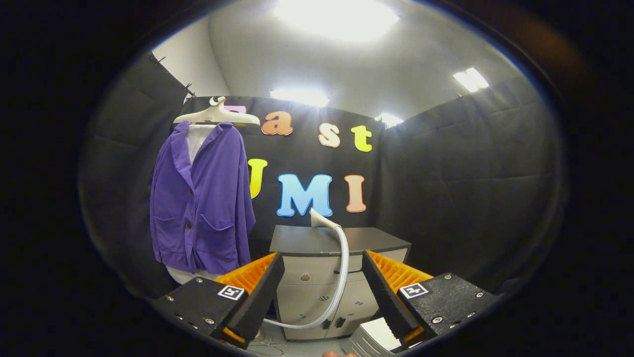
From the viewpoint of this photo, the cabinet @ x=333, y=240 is 568 millimeters away.
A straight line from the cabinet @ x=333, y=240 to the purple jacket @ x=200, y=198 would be 477 millimeters long.
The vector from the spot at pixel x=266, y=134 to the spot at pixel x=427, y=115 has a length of 1145 millimeters.
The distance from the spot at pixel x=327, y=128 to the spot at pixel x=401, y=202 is 851 millimeters.
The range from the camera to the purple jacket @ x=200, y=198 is 373 millimeters.
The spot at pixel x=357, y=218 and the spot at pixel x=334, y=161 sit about 498 millimeters from each other.
